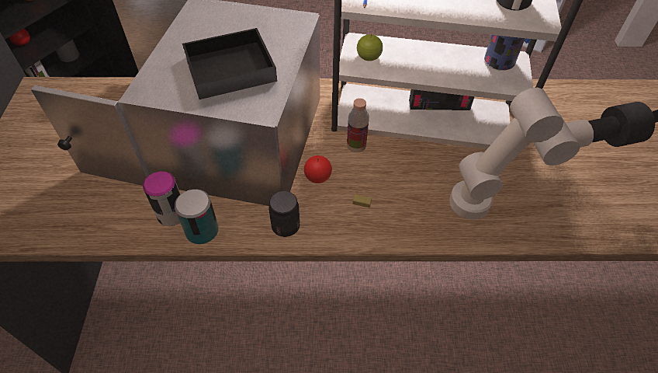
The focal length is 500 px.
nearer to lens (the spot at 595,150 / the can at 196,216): The can at 196,216.
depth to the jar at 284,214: 40.8 inches.
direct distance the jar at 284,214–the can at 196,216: 7.0 inches.
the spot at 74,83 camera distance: 55.6 inches.
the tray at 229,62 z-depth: 41.6 inches.
